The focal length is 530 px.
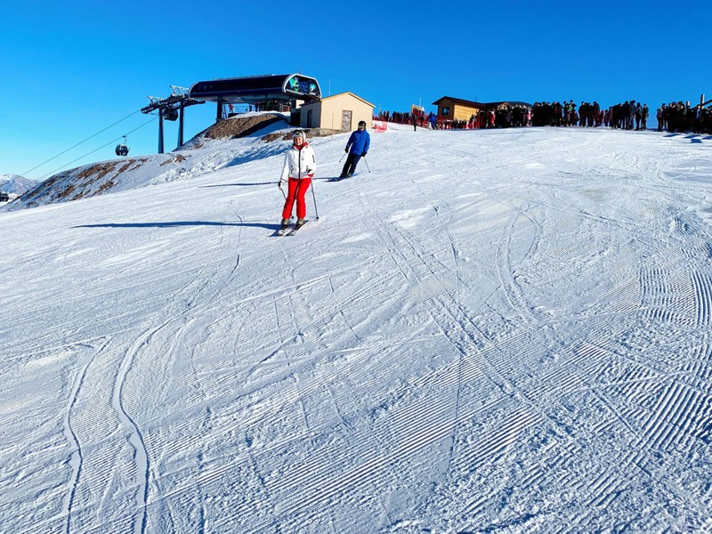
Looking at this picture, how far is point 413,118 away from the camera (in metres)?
48.0

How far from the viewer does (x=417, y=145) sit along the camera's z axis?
68.3 ft

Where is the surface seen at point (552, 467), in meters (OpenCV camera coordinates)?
(0.99, 1.01, 2.66)

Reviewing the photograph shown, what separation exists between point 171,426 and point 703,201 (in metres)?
9.37

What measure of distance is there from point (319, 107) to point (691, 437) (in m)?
42.0

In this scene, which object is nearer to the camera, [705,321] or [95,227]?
[705,321]

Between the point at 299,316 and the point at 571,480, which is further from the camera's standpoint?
the point at 299,316

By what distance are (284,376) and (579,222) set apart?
230 inches

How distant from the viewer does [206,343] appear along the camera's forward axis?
453cm

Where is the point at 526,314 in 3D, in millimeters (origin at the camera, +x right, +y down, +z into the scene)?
(1513, 423, 4703)

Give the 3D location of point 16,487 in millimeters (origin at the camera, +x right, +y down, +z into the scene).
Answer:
(-1765, 1145, 2754)

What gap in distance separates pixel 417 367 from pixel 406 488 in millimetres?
1321

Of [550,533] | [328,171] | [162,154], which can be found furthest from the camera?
[162,154]

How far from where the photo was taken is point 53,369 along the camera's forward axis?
13.7 ft

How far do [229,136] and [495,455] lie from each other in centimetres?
4960

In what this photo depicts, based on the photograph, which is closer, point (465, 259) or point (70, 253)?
point (465, 259)

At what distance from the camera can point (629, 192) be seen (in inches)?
390

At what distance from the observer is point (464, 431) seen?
3.03 metres

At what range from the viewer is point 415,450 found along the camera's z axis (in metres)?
2.89

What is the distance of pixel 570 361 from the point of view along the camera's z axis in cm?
377

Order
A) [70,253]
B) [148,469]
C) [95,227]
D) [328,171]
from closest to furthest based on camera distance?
[148,469]
[70,253]
[95,227]
[328,171]

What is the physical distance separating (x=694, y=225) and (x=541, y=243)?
92.9 inches

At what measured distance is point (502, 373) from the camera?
145 inches
